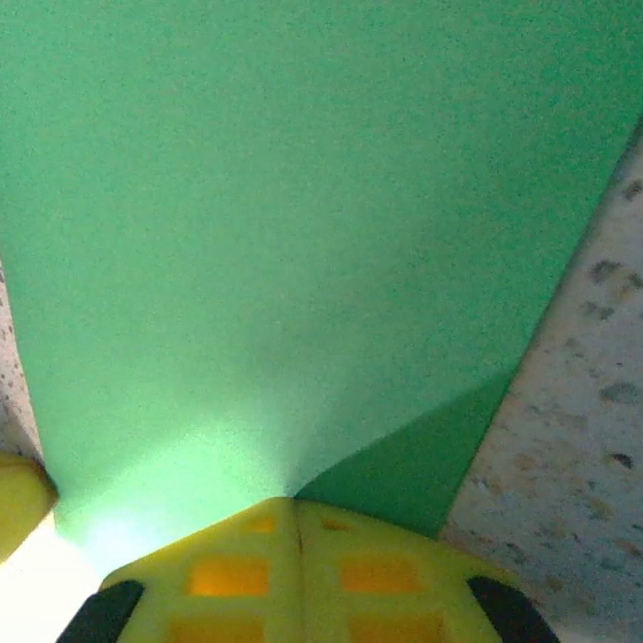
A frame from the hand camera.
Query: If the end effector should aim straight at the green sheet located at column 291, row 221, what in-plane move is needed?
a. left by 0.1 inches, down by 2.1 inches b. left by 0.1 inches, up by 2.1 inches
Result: b
